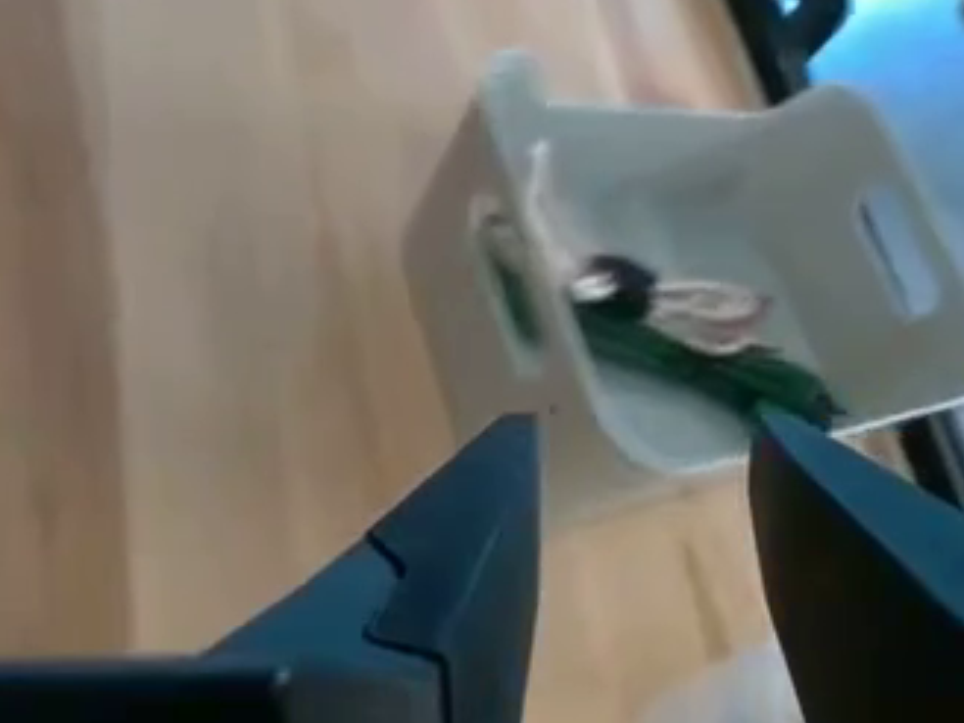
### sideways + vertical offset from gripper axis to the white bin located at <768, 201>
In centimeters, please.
8.0 cm right, 5.9 cm down

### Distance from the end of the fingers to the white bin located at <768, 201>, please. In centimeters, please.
33.5 cm

